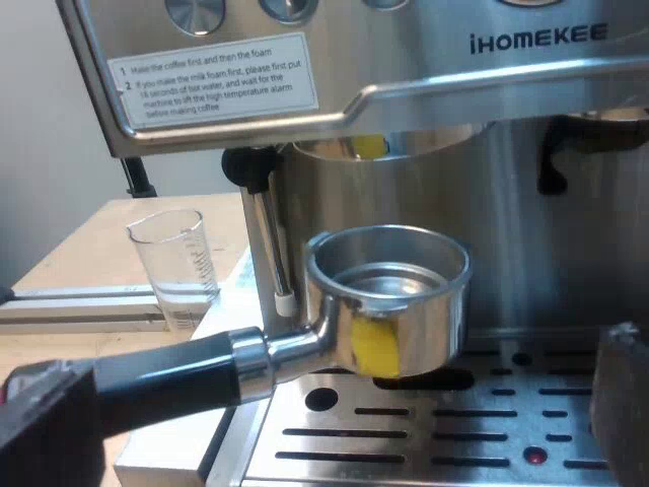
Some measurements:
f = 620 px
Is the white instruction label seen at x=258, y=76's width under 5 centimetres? yes
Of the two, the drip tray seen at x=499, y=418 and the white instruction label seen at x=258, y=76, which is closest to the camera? the white instruction label
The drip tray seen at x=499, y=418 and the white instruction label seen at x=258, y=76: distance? approximately 21.1 centimetres
